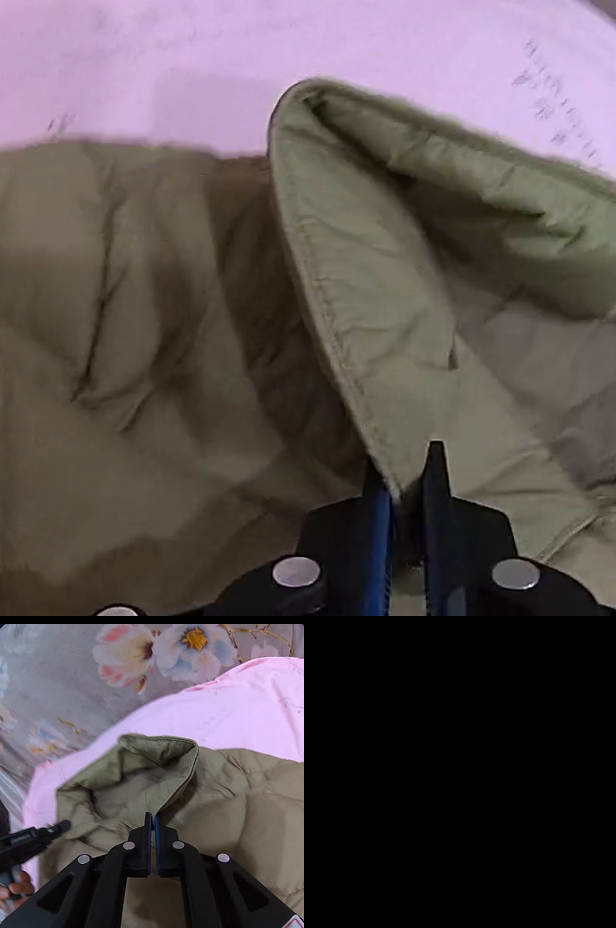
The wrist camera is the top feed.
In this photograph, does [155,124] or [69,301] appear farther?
[155,124]

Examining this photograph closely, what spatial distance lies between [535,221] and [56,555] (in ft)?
0.49

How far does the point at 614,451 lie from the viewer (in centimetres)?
18.7

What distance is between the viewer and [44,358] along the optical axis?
0.14m

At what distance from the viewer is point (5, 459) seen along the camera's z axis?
11.5cm

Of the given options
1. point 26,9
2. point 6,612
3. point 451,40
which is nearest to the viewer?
point 6,612

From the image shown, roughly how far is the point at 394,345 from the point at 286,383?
35 mm

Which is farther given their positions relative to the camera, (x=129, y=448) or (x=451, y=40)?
(x=451, y=40)

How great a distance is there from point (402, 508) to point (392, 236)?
6.7 centimetres

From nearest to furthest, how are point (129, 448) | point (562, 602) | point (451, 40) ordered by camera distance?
point (562, 602), point (129, 448), point (451, 40)

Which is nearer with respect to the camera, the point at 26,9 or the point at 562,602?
the point at 562,602

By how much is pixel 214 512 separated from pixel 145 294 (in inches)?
2.26

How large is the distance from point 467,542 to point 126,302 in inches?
4.04

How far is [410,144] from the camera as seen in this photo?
0.471 feet

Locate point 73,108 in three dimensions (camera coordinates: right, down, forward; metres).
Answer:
(-0.085, -0.069, 0.189)

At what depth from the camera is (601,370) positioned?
0.648ft

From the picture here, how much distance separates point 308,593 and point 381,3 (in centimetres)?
26.7

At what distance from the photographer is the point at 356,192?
5.56 inches

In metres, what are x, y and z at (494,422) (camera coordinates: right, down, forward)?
(0.047, 0.029, 0.142)

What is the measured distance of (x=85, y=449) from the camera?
12.6 cm

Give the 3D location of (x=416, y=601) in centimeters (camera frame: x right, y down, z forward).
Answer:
(2.3, 6.8, 12.2)

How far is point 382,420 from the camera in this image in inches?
4.46

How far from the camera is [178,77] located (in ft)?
0.69
